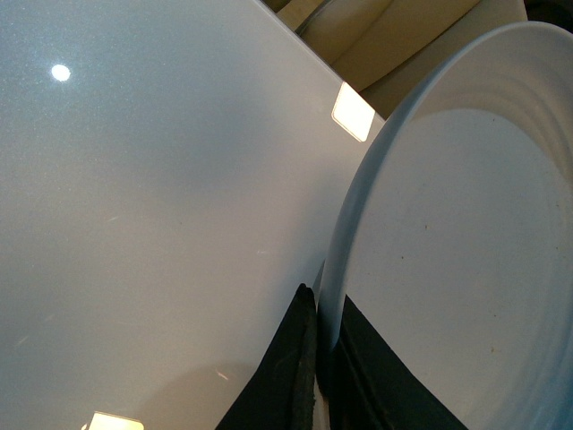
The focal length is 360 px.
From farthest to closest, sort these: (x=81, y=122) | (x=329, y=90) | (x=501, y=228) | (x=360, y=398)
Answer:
(x=329, y=90) > (x=81, y=122) > (x=501, y=228) > (x=360, y=398)

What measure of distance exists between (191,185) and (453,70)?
1.057 feet

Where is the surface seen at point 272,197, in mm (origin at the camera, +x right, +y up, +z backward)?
(-17, 28, -454)

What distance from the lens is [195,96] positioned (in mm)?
413

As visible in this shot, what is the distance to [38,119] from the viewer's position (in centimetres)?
32.0

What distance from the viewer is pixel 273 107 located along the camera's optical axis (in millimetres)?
476

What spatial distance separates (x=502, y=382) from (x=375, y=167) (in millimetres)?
148

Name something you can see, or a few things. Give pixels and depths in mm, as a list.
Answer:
- plate [447,270]: 140 mm

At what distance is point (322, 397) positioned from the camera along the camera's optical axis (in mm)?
89

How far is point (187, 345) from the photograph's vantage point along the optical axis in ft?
1.202

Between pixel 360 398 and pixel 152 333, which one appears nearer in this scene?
pixel 360 398

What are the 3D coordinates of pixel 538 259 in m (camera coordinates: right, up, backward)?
(0.125, -0.019, -0.175)

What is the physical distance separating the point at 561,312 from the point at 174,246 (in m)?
0.323

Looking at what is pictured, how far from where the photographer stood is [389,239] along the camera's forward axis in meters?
0.122

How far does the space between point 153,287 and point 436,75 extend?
0.330 meters

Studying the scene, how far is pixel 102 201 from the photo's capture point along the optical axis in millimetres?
341

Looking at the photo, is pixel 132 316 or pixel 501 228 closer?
pixel 501 228

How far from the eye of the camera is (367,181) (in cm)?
8.5
